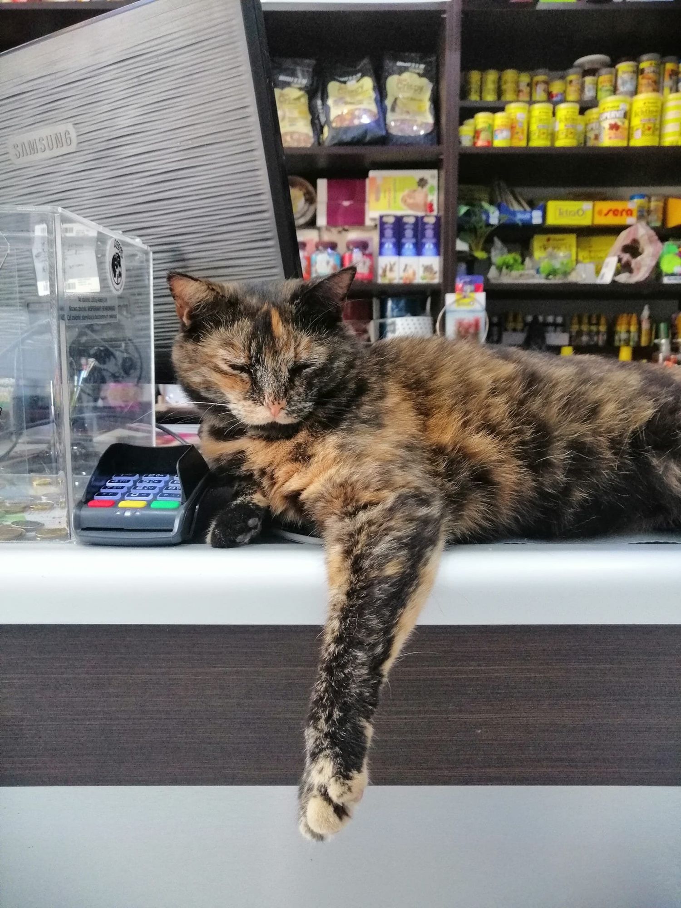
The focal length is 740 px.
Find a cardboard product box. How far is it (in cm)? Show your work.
Location: (402, 192)
Endpoints: (367, 194), (436, 190)
Apparent size = √((436 - 367)² + (194 - 190)²) = 69 px
Physical size ≈ 16.4 cm
Depth = focal length × physical size / apparent size = 740 × 16.4 / 69 = 175.9 cm
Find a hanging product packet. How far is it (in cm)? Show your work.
Location: (409, 98)
Endpoints: (407, 53), (411, 144)
Apparent size = √((411 - 407)² + (144 - 53)²) = 91 px
Physical size ≈ 20.6 cm
Depth = focal length × physical size / apparent size = 740 × 20.6 / 91 = 167.5 cm
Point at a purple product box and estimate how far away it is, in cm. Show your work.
Location: (428, 249)
Endpoints: (428, 214), (428, 282)
Apparent size = 282 - 214 = 68 px
Physical size ≈ 15.8 cm
Depth = focal length × physical size / apparent size = 740 × 15.8 / 68 = 171.9 cm
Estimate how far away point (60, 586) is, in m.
0.611
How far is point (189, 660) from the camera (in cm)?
64.7
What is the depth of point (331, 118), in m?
1.679
